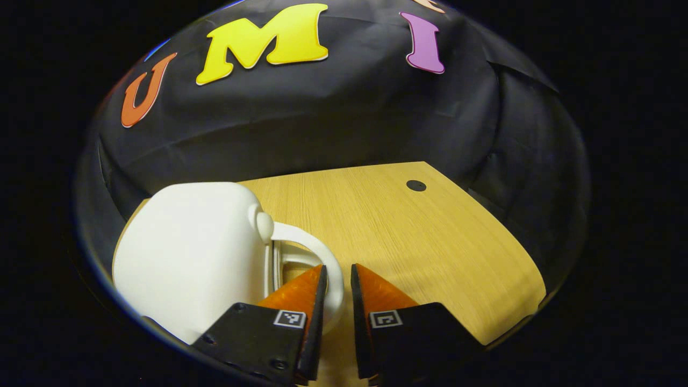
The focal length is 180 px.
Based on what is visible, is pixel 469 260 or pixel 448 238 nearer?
pixel 469 260

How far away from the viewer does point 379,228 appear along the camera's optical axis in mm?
295

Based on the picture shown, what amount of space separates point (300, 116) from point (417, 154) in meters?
0.38

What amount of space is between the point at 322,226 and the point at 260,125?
0.996ft

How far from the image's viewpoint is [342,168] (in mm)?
480

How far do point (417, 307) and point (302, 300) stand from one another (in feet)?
0.22

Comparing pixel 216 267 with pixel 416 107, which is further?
pixel 416 107

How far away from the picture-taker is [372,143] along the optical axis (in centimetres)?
45.2

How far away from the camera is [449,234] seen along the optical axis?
0.27 meters

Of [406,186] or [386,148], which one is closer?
[406,186]

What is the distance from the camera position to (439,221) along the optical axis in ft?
0.99

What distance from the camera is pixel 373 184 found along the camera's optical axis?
412 millimetres

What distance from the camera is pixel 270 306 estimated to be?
0.07 m

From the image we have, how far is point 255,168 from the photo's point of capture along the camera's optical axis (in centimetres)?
41.1

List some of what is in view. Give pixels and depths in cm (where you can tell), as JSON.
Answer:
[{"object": "white arched handle", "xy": [317, 252]}, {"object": "wooden table", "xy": [419, 242], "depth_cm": 26.5}]

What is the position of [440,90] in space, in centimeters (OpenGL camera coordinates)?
(30.8, 38.0, -37.5)

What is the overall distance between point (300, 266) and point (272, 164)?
0.32 metres

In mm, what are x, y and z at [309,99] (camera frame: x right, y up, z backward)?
(-79, 256, -339)
